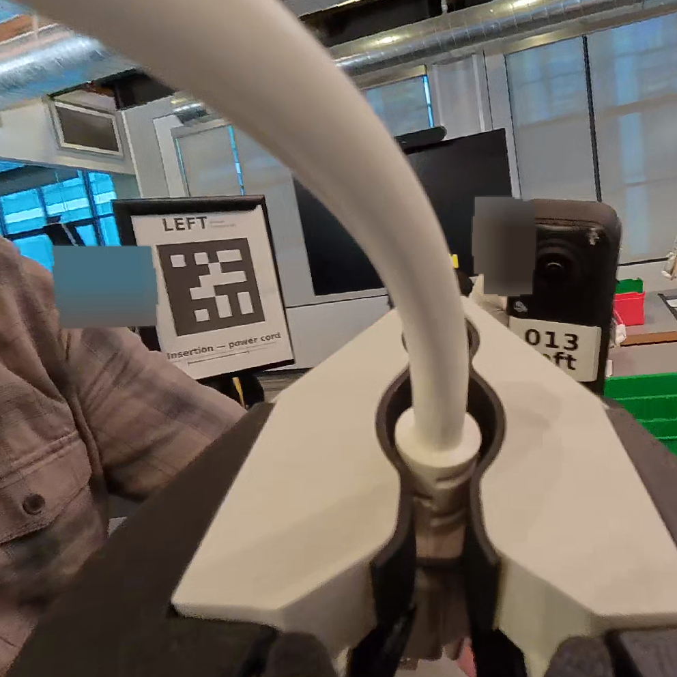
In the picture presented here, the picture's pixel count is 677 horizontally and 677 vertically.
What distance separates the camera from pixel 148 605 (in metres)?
0.068

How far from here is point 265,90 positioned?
1.96 inches

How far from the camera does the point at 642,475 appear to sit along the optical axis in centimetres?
7.4

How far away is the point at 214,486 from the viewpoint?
8.3cm

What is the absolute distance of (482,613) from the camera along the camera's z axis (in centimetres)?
7.3

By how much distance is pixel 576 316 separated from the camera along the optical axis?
21.3cm
